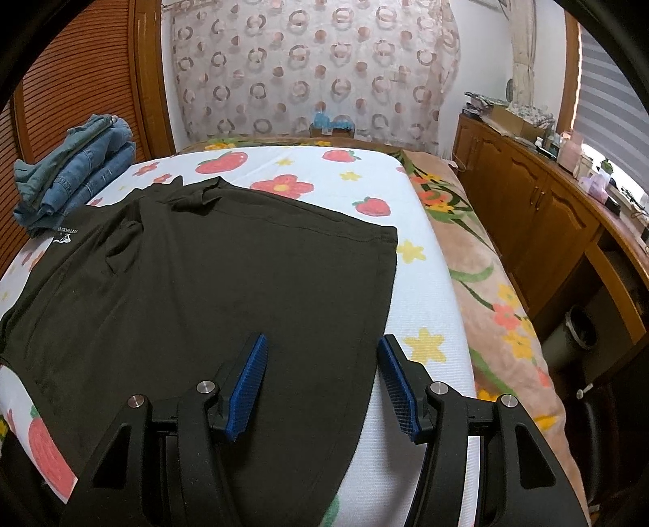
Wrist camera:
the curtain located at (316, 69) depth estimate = 1423 millimetres
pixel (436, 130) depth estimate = 1618 millimetres
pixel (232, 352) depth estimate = 130 millimetres
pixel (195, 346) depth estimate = 130 millimetres
